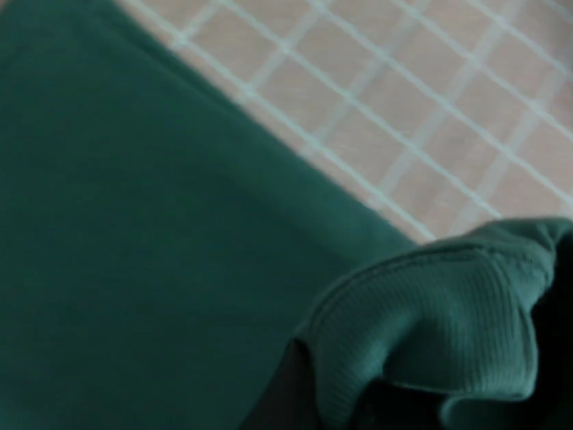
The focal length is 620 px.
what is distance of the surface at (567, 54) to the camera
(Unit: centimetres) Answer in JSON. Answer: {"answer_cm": 41.9}
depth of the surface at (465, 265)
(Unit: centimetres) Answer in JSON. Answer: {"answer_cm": 8.7}
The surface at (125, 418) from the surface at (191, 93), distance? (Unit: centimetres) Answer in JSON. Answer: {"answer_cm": 18.3}
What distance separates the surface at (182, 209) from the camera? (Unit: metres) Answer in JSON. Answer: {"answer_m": 0.350}
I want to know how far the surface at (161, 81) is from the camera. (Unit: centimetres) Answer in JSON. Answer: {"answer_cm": 36.7}
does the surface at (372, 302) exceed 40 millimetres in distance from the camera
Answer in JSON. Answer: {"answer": true}
